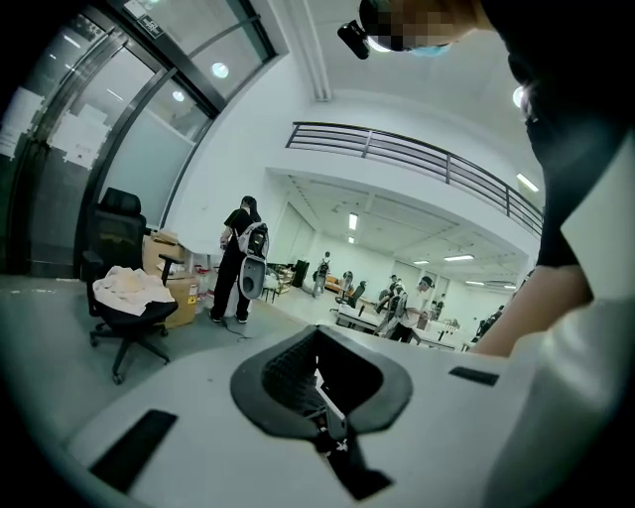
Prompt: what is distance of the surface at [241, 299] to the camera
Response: 159 centimetres

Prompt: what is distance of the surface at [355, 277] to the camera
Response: 602 centimetres

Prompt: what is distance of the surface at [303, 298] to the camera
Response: 446 centimetres

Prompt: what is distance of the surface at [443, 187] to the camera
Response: 177 centimetres

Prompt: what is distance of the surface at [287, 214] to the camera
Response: 412 centimetres

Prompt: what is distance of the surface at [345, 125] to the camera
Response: 231 centimetres

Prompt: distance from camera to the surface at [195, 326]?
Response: 119 centimetres

